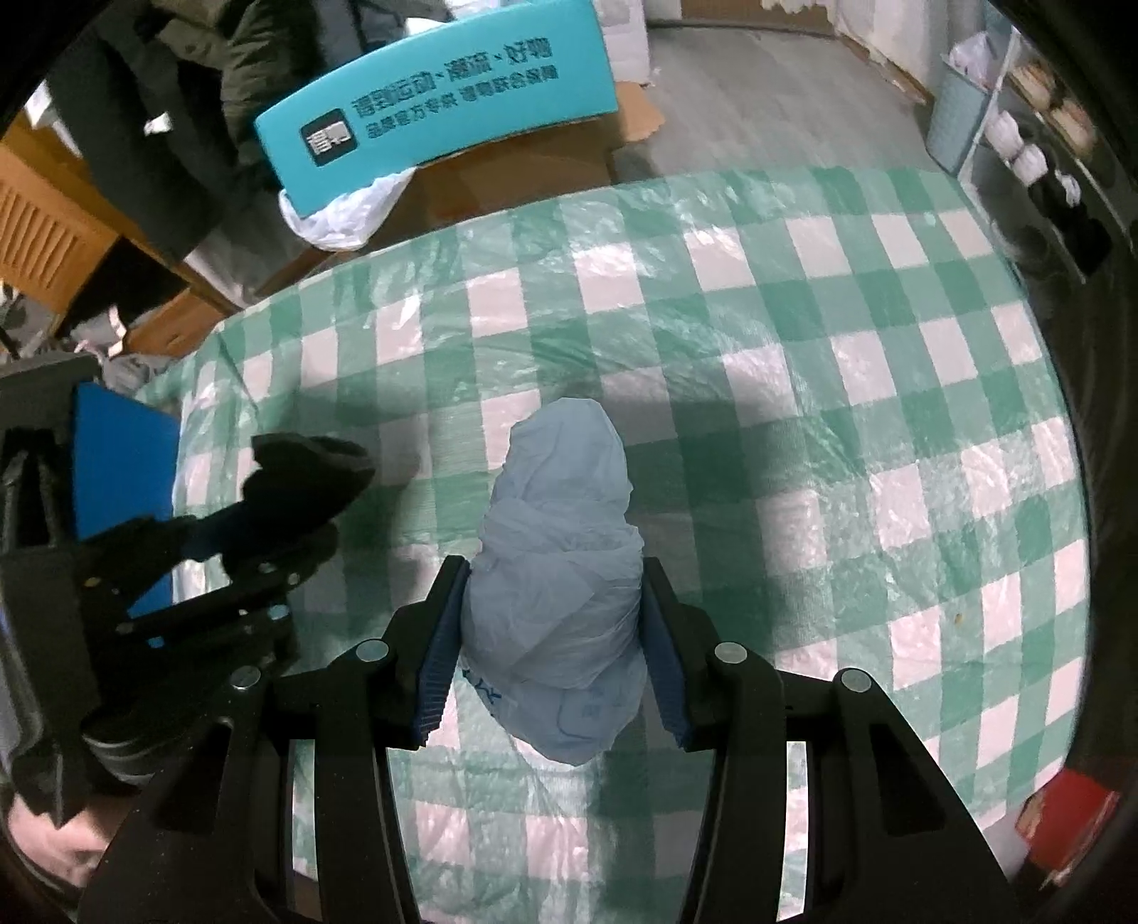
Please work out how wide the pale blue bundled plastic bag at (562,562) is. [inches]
I'd estimate 1.7 inches.
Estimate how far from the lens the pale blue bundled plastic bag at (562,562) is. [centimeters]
9.7 centimeters from the camera.
